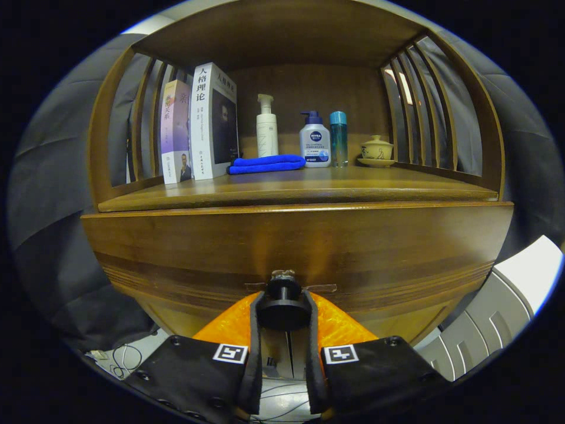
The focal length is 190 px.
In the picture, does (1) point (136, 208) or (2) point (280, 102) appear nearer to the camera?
(1) point (136, 208)

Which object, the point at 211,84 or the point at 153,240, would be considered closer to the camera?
the point at 153,240

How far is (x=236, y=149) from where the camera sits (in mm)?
423

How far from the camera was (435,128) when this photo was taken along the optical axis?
23.9cm

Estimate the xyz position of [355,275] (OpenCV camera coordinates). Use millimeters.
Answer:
(63, 63, 151)

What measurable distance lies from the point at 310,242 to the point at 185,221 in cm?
10.6

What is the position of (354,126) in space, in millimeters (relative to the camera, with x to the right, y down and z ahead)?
(185, -259, 436)

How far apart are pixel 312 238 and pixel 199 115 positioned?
0.30m

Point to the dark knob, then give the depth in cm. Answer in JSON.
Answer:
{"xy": [283, 306], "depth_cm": 11.3}

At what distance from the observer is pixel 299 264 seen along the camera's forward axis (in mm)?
151

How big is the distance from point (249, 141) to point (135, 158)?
0.29m

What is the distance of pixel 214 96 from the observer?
0.911 feet

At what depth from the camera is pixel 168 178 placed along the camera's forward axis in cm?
29.6

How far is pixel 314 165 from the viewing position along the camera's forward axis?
1.224ft

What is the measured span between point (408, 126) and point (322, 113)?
8.67 inches

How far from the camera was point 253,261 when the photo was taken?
154 mm

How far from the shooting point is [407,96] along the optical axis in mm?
301

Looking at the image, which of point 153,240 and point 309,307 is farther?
point 153,240
